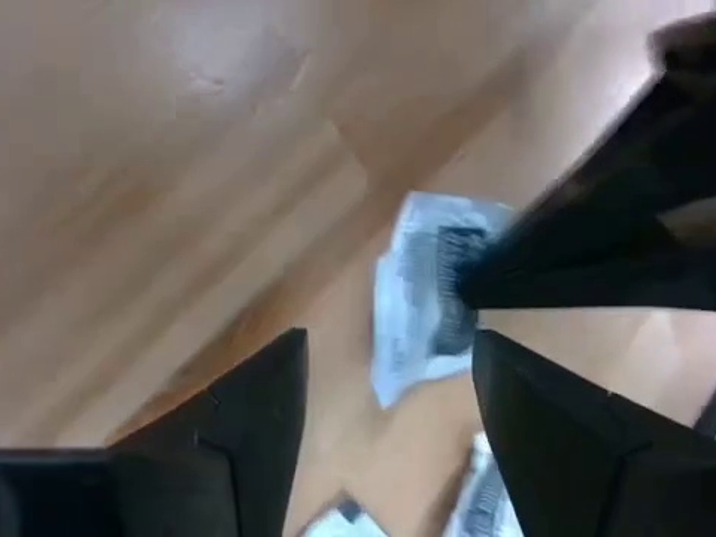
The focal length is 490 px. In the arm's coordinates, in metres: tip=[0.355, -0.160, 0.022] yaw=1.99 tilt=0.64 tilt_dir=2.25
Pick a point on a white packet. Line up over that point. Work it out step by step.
White packet: pixel (448, 228)
Going straight down, the gripper lands at: (351, 338)
Offset right in the image ≈ 0.030 m
Offset up in the image ≈ 0.026 m
Image right, in the arm's axes = (cos(yaw), sin(yaw)) = (cos(1.99), sin(1.99)) = (-0.407, 0.913)
Image up, in the arm's axes = (-sin(yaw), cos(yaw)) = (-0.913, -0.407)
Move = offset right · image right + offset up · image up = 0.030 · (-0.407, 0.913) + 0.026 · (-0.913, -0.407) = (-0.036, 0.017) m
Goal = tip + move = (0.355, -0.160) + (-0.036, 0.017) = (0.319, -0.143) m
Length of the move = √((-0.036)² + 0.017²) = 0.040 m
Lined up before the move (within 0.02 m)? 0.040 ≥ 0.02, so no
